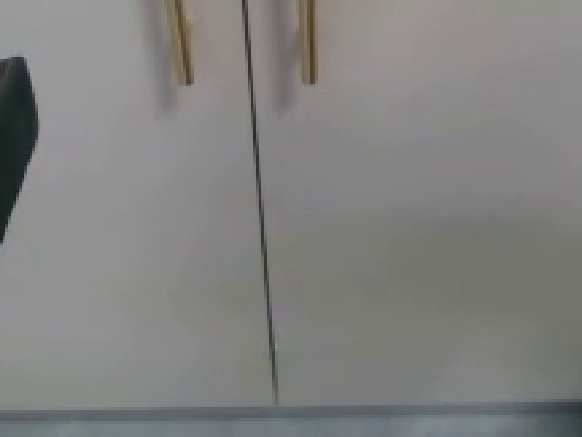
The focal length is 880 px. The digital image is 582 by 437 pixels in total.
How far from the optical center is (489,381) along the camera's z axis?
0.841m

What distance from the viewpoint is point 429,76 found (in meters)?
0.564

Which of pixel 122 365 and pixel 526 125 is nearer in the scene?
pixel 526 125

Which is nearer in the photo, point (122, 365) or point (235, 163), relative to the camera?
point (235, 163)

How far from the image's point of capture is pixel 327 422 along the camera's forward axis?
3.141 feet

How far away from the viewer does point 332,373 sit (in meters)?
0.826

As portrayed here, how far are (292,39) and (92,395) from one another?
452 millimetres

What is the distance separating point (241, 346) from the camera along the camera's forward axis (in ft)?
2.594

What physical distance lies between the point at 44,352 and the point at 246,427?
0.267 m

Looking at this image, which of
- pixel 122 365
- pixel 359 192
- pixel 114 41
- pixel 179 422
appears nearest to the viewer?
pixel 114 41

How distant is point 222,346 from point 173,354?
4.5cm

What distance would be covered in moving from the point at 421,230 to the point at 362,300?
3.79 inches

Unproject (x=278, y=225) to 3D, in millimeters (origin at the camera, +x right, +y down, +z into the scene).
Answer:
(-11, 5, 671)

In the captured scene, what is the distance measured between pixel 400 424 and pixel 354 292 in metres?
0.276

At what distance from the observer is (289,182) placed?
636 mm

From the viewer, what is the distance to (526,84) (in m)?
0.572

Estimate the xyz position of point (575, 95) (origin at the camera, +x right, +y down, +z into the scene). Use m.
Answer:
(0.193, -0.083, 0.580)

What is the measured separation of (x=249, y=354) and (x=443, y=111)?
32.0 centimetres

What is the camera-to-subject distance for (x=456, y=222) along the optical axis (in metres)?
0.674

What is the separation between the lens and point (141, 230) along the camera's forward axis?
66.9cm

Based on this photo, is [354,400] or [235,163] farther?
[354,400]

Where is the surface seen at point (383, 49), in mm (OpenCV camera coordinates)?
(58, -108, 546)

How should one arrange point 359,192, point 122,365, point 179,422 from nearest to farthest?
1. point 359,192
2. point 122,365
3. point 179,422
